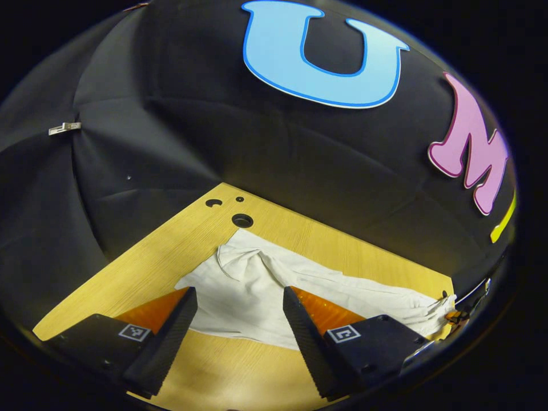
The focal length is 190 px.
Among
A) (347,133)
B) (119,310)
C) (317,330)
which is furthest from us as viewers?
(347,133)

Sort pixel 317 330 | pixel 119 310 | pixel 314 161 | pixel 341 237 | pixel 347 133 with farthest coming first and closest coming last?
pixel 341 237
pixel 314 161
pixel 347 133
pixel 119 310
pixel 317 330

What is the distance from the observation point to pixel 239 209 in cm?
49.0

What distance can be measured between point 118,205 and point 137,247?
0.316m

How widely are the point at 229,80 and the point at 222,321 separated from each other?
497 millimetres

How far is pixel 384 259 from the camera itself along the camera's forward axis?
1.517 ft

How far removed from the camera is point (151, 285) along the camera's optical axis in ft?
0.733

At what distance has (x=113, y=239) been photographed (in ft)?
1.499

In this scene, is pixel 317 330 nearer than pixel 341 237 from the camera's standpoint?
Yes

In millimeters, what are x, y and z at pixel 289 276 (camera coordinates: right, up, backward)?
(31, -141, -301)

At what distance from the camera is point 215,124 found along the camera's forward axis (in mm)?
387

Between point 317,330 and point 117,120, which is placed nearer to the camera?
point 317,330

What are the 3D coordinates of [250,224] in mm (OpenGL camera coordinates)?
(-57, -54, -448)

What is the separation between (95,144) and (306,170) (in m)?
0.607

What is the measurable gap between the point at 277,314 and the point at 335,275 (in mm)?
169

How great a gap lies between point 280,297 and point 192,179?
1.557ft

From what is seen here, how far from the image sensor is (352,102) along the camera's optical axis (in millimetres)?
252

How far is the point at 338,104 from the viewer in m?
0.263

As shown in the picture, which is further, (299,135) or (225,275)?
(299,135)

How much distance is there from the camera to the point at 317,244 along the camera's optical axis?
0.451m

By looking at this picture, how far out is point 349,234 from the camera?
20.53 inches

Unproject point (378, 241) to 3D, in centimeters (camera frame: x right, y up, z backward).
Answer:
(32.1, -11.7, -48.3)

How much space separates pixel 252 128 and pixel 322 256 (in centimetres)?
37.1
